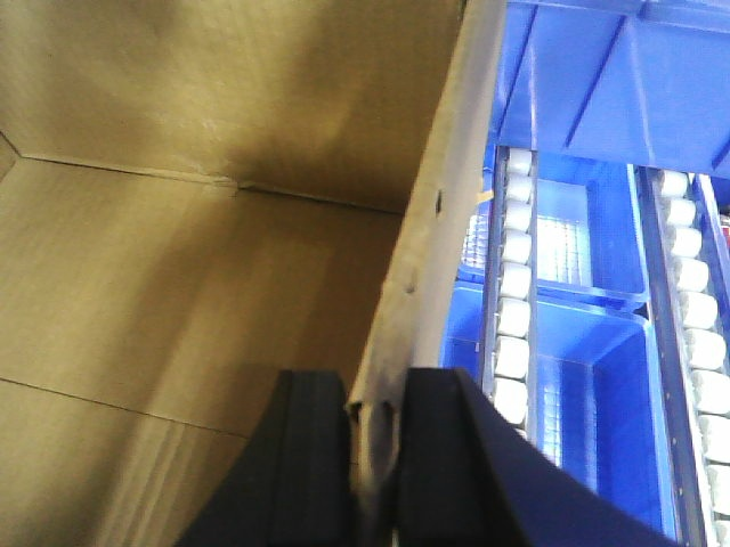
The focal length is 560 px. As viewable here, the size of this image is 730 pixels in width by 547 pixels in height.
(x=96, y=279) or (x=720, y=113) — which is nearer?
(x=96, y=279)

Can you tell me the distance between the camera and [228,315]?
32.2 centimetres

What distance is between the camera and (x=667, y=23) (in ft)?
1.419

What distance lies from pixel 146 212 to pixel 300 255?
0.106 metres

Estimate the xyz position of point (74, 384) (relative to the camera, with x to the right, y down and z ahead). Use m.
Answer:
(-0.155, 0.071, 0.307)

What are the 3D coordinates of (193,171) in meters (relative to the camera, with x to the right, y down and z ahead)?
(-0.110, -0.054, 0.368)

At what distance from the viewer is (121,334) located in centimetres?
31.9

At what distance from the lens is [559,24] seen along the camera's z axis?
45.5 cm

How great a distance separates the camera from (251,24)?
25.9 centimetres

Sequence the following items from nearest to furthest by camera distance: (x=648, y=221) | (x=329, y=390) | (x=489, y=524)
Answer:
(x=489, y=524), (x=329, y=390), (x=648, y=221)

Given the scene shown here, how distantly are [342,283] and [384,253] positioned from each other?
0.033 m

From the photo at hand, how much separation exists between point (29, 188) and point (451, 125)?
346 mm

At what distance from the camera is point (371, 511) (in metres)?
0.088

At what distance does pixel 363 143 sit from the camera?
309mm

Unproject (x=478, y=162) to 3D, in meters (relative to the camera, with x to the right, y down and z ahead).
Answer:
(0.047, -0.037, 0.229)

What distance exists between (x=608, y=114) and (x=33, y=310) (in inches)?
18.89

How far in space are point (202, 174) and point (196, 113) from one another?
0.056 metres

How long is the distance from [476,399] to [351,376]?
20.7 cm

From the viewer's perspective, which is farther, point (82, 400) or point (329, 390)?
point (82, 400)

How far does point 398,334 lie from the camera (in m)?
0.108

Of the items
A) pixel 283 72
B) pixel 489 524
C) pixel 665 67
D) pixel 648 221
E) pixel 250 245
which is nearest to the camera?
pixel 489 524

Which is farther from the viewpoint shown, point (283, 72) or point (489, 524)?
point (283, 72)

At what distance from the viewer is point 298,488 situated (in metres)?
0.078
